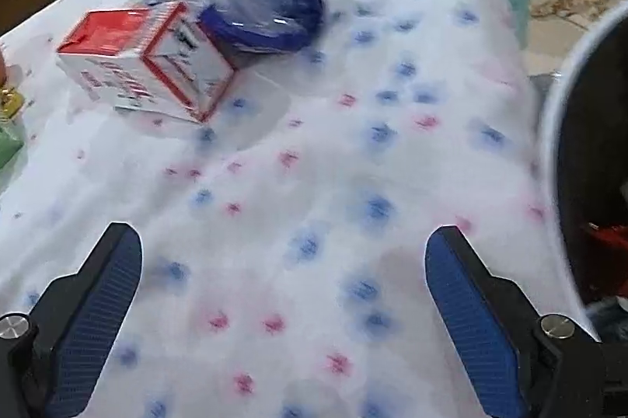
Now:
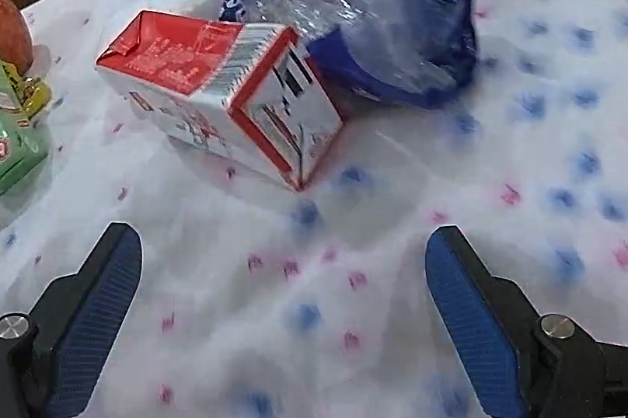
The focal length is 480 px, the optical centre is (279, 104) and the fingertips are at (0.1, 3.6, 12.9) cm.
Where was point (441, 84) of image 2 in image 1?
[294, 30]
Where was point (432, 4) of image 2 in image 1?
out of view
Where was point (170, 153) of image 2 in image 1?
[116, 119]
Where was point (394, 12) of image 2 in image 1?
out of view
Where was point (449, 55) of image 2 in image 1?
[298, 10]
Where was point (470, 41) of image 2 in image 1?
[316, 0]
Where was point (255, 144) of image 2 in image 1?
[164, 86]
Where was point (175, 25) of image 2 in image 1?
[110, 17]
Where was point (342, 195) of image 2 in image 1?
[230, 118]
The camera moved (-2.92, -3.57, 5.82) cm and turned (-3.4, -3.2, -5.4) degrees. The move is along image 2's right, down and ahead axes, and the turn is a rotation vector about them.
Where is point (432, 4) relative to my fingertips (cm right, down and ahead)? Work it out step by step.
Match in image 1: out of view, so can't triangulate
Depth by eye ≈ 13.6 cm
Right of the camera ≈ 4.6 cm
Down from the camera ≈ -3.0 cm
From the fingertips = (right, down, depth) - fingertips = (4.6, -3.0, 13.6) - (0.1, 3.6, 12.9) = (4.5, -6.6, 0.7) cm
Would closing now pinch that exact spot? no
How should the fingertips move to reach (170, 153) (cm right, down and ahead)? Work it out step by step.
Match in image 1: (116, 119)
Lens distortion: small
With the camera's turn undone = (116, 119) rotated by (3.4, 3.2, 5.4) degrees = (146, 77)
Parallax in y = 77 - 153 = -76 px
Pixels from centre = 77 - 104 = -27 px
Depth = (focal length * move down - pixels from centre * move ahead) / parallax = (480 * (-3.57) - (-27) * 5.82) / (-76) = (-1713.6 - (-157.14)) / (-76) = -1556.46 / (-76) = 20.5 cm
Right of the camera = (x - centre x) * depth / focal length = (170 - 279) * 20.5 / 480 = -4.7 cm
Down from the camera = (y - centre y) * depth / focal length = (153 - 104) * 20.5 / 480 = 2.1 cm
From the fingertips = (right, down, depth) - fingertips = (-4.7, 2.1, 20.5) - (0.1, 3.6, 12.9) = (-4.8, -1.5, 7.6) cm
Would closing now pinch that exact spot? no
